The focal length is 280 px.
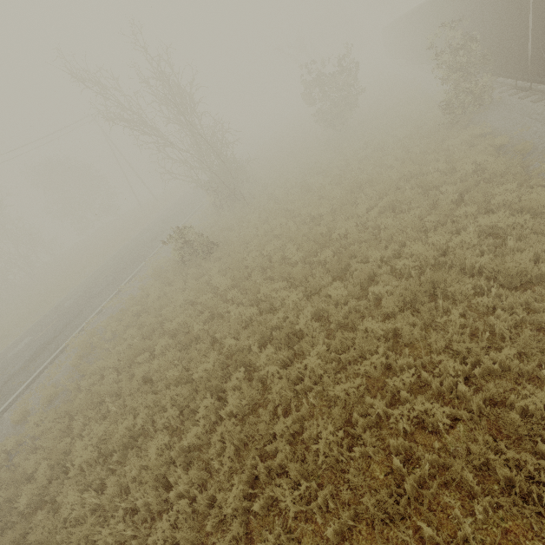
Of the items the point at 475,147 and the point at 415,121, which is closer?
the point at 475,147

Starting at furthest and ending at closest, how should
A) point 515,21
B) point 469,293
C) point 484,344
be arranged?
1. point 515,21
2. point 469,293
3. point 484,344

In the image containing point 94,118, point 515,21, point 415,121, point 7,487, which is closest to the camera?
point 7,487

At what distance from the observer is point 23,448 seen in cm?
868

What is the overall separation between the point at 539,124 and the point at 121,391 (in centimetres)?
1654

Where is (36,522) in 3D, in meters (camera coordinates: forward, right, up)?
(6.19, -5.29, -5.59)

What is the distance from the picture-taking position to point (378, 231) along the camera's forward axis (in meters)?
9.27

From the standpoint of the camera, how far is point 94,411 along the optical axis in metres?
8.19

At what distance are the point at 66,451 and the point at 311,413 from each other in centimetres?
727

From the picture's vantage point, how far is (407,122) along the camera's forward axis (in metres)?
17.6

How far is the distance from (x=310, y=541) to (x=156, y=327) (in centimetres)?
862

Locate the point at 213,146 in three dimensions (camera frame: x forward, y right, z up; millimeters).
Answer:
(17494, -3757, 7988)

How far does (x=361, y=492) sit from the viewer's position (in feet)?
14.3

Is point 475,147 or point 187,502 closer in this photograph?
point 187,502

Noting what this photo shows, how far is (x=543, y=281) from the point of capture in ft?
19.1

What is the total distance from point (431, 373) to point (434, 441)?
4.04 feet

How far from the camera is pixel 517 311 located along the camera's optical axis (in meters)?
5.31

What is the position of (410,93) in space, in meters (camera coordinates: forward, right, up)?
(23.00, 11.38, 14.84)

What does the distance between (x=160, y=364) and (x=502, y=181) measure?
38.7 feet

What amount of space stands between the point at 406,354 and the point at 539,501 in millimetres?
2519

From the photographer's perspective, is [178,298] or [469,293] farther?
[178,298]

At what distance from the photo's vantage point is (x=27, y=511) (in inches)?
260

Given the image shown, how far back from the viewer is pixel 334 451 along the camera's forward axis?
15.3 feet
